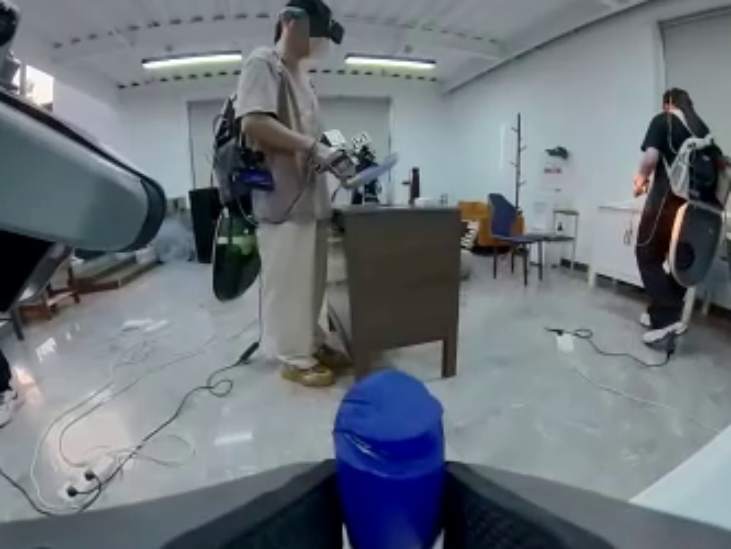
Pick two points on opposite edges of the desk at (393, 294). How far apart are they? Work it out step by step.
Physical span ≈ 56.9 cm
Endpoints: (392, 351), (396, 208)
Span in the image = √((396 − 392)² + (351 − 208)²) = 143 px
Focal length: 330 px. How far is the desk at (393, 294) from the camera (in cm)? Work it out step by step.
Distance from the camera = focal length × physical span / span in the image = 330 × 56.9 / 143 = 131.3 cm
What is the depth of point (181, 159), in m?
4.153
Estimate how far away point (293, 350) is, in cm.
147.1
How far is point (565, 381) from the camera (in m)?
1.413
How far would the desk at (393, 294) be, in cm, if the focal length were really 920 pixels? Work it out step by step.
Distance from the camera = focal length × physical span / span in the image = 920 × 56.9 / 143 = 366.1 cm
